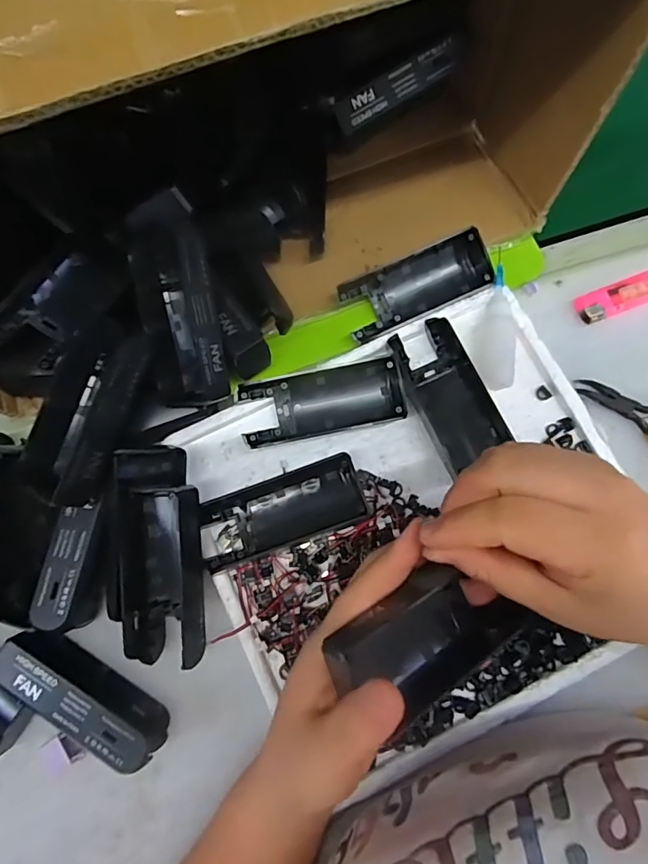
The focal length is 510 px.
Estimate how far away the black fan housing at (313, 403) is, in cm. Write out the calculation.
Edge pixels: (244, 434), (405, 401)
True size ≈ 11.1 cm
Size in the image = √((405 - 244)² + (434 - 401)²) = 164 px
Depth = focal length × true size / size in the image = 510 × 11.1 / 164 = 34.5 cm
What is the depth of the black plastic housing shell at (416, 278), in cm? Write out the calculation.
Edge pixels: (338, 300), (481, 238)
True size ≈ 11.1 cm
Size in the image = √((481 - 338)² + (300 - 238)²) = 156 px
Depth = focal length × true size / size in the image = 510 × 11.1 / 156 = 36.3 cm
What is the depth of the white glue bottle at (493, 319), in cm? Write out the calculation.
Edge pixels: (500, 263), (491, 390)
True size ≈ 9.0 cm
Size in the image = √((500 - 491)² + (390 - 263)²) = 127 px
Depth = focal length × true size / size in the image = 510 × 9.0 / 127 = 36.1 cm
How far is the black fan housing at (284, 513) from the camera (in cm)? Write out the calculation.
Edge pixels: (205, 559), (365, 502)
True size ≈ 11.1 cm
Size in the image = √((365 - 205)² + (559 - 502)²) = 170 px
Depth = focal length × true size / size in the image = 510 × 11.1 / 170 = 33.3 cm
